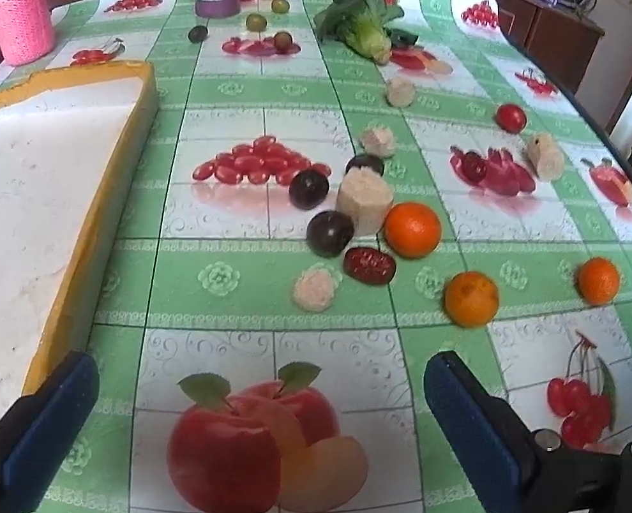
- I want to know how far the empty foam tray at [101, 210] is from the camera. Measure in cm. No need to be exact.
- 17 centimetres or so.
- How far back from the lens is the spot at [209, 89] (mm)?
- About 326 millimetres from the camera.
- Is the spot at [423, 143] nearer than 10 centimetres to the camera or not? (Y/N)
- N.
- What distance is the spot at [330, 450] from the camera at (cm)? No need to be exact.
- Roughly 17 centimetres from the viewpoint.
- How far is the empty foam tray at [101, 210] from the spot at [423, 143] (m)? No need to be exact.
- Estimated: 0.25 metres.
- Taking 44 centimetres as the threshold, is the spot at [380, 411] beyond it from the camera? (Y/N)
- N.
